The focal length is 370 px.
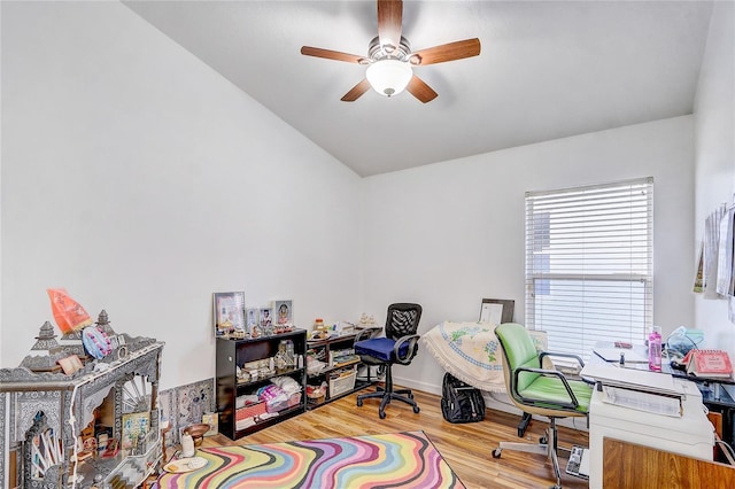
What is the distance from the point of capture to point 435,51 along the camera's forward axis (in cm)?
199

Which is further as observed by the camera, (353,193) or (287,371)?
(353,193)

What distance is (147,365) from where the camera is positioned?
2195 millimetres

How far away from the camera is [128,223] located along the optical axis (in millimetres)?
2590

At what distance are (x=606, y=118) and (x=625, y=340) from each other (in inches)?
69.2

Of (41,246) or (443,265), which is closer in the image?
(41,246)

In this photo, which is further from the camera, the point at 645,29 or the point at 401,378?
the point at 401,378

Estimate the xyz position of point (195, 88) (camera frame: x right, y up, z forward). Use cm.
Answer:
(-141, 128, 300)

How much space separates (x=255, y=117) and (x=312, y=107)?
1.83 feet

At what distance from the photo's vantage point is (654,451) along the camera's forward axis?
4.96 feet

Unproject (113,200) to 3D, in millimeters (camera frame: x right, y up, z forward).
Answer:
(-1755, 305, 2520)

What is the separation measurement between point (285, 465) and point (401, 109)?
2931 mm

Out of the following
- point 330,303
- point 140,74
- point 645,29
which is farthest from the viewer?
point 330,303

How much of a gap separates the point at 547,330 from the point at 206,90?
362cm

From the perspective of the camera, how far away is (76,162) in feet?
7.72

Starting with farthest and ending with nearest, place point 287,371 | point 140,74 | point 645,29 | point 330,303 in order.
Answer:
point 330,303 > point 287,371 > point 140,74 > point 645,29

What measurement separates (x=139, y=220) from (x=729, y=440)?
3548 mm

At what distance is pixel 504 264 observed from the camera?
3.52 m

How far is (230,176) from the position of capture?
10.6 ft

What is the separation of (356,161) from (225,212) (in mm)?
1713

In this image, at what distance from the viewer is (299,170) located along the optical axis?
3.86m

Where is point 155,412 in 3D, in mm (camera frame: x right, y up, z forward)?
(-1275, -1012, 2197)

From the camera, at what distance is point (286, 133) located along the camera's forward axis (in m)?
3.73
